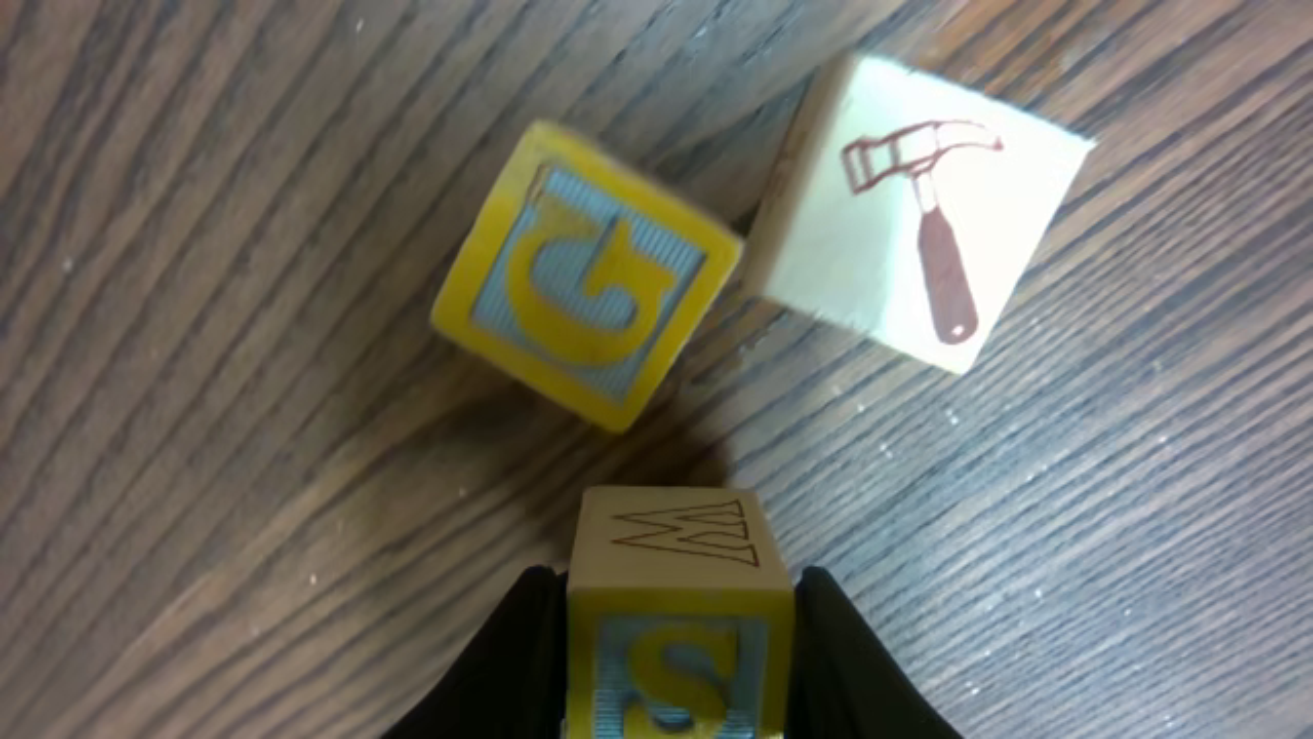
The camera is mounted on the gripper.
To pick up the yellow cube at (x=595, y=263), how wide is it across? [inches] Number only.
1.2
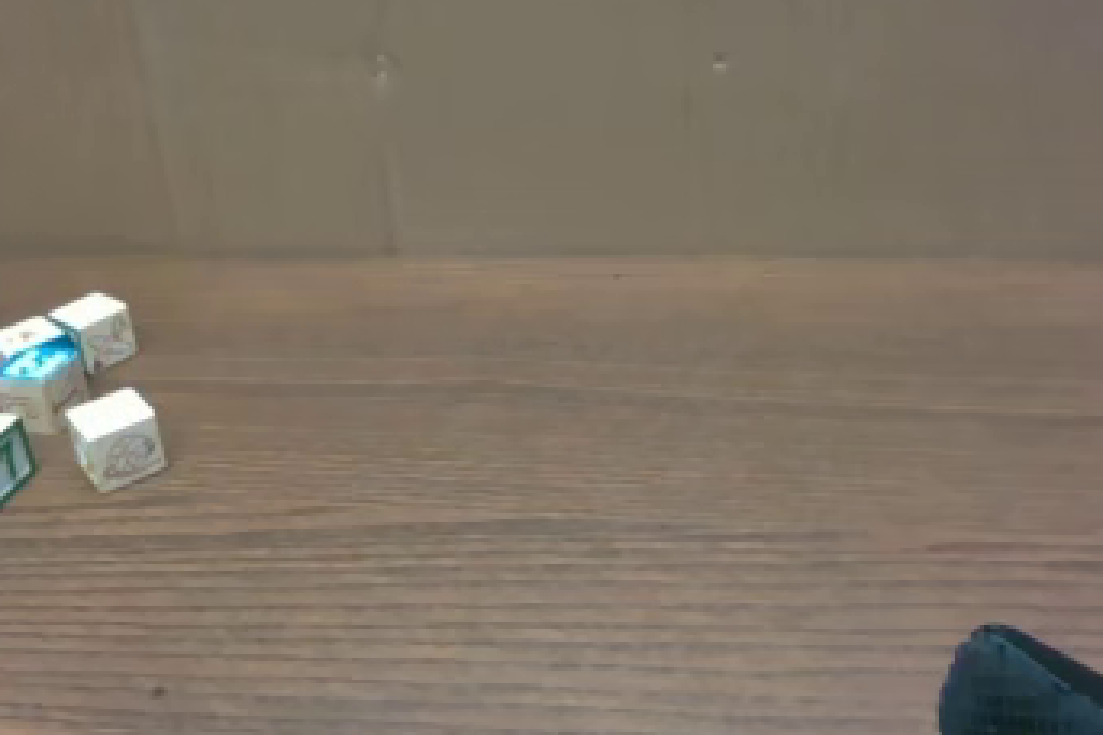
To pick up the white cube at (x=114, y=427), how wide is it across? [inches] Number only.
1.3
